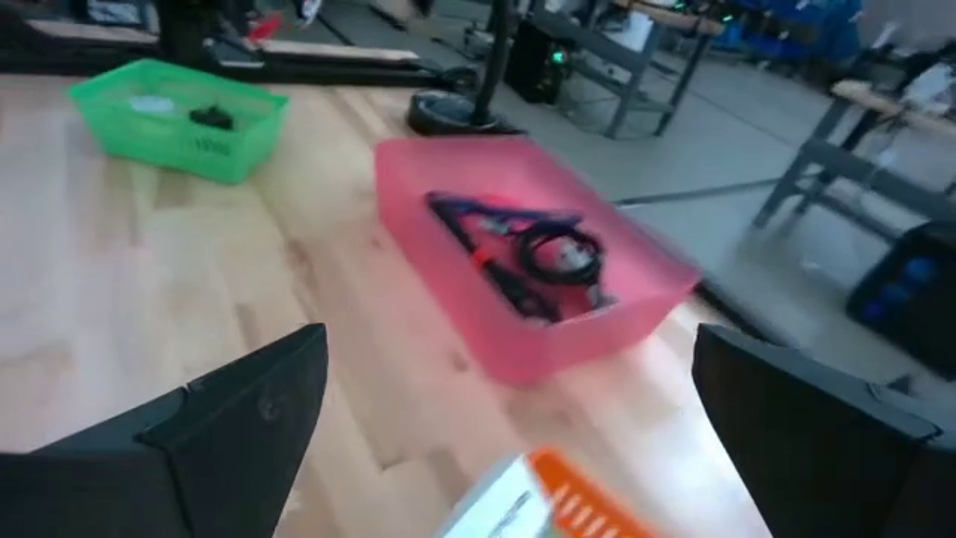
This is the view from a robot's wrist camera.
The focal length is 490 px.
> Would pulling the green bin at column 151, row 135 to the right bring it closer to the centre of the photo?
yes
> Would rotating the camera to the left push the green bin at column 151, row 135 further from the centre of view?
no
